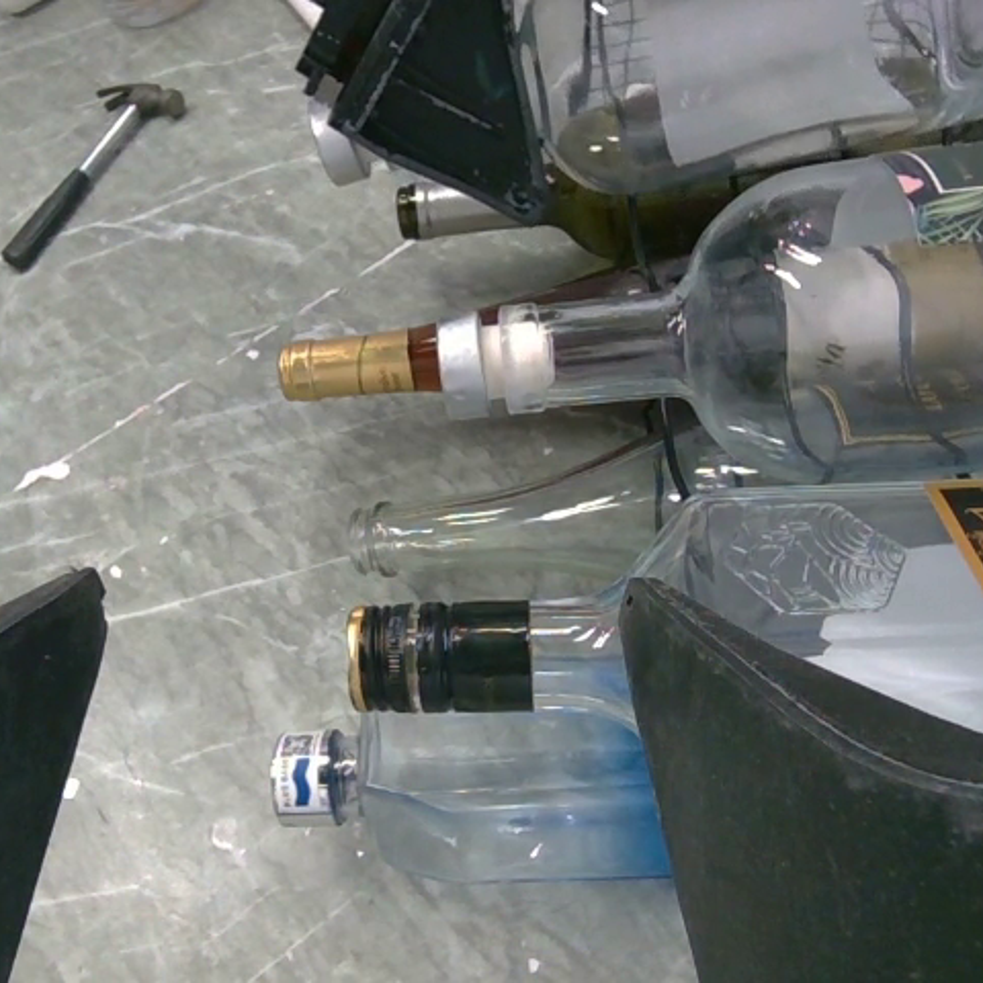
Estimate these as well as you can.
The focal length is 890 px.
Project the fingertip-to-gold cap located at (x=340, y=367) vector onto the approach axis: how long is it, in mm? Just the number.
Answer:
223
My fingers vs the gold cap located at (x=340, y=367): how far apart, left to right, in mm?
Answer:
left by 18
